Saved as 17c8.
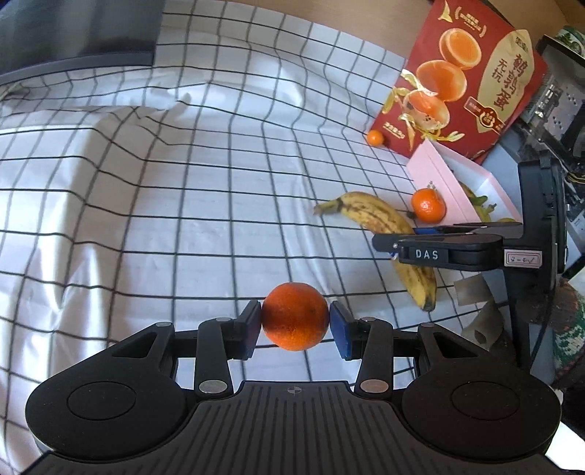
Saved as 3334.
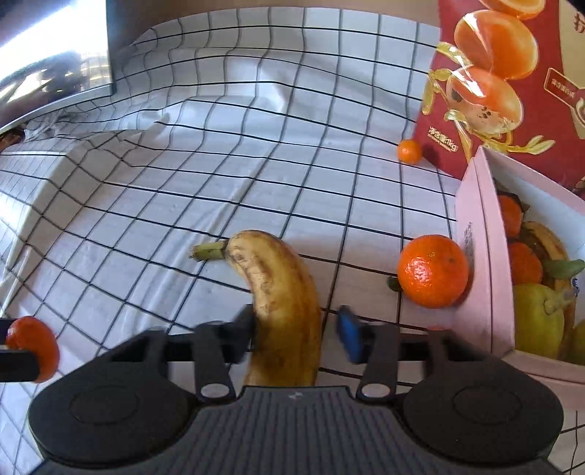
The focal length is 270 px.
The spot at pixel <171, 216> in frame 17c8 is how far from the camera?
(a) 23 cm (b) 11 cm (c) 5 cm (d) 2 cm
(a)
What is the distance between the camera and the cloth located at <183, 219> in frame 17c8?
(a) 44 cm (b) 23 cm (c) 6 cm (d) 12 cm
(b)
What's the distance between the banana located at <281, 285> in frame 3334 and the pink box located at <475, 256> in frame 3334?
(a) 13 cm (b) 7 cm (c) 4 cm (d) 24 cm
(a)
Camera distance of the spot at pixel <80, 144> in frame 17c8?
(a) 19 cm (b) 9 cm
(a)
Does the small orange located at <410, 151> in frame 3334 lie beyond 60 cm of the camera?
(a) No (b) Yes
(a)
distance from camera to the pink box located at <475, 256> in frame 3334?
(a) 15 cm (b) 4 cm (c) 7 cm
(a)
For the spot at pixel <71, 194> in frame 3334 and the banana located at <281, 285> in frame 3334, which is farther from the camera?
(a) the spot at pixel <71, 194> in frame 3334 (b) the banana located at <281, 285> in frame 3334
(a)
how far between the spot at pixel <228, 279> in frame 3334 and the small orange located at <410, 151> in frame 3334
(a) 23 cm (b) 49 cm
(a)
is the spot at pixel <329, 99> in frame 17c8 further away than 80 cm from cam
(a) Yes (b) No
(b)
